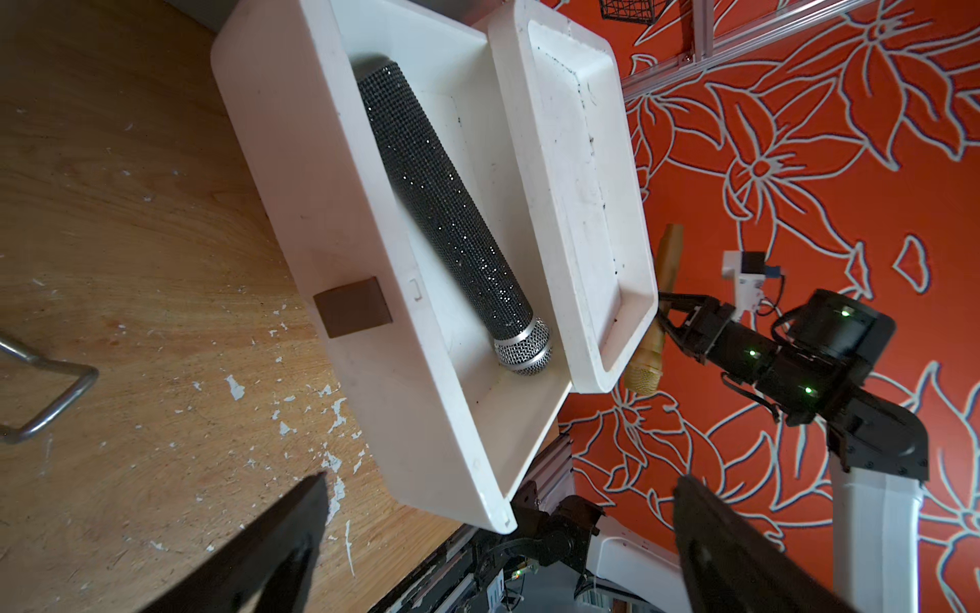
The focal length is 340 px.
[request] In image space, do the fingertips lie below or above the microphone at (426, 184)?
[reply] Below.
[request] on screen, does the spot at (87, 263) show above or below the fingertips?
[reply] Above.
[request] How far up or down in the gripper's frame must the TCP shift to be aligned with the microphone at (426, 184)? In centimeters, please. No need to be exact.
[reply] 5 cm up.
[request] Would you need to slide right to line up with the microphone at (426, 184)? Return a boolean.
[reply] False
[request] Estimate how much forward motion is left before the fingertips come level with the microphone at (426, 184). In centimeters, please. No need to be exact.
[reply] 16 cm.
